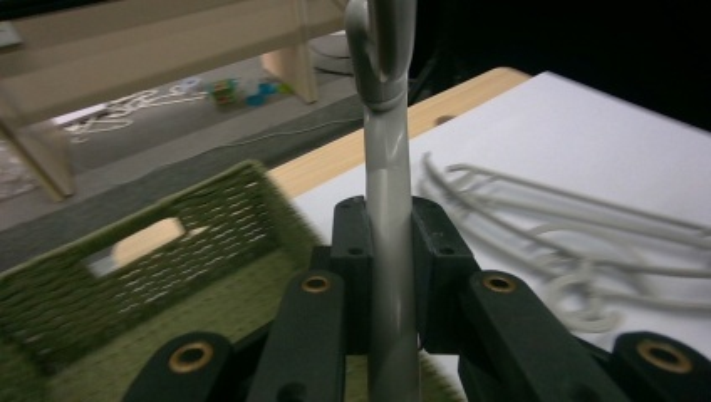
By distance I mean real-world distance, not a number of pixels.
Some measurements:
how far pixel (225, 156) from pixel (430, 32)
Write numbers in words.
one hundred eight centimetres
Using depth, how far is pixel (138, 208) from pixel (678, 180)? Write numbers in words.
one hundred seventy-one centimetres
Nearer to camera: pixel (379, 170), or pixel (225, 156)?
pixel (379, 170)
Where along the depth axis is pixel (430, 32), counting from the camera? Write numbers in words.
one hundred fifty-three centimetres
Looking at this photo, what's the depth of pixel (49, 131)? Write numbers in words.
one hundred seventy-five centimetres
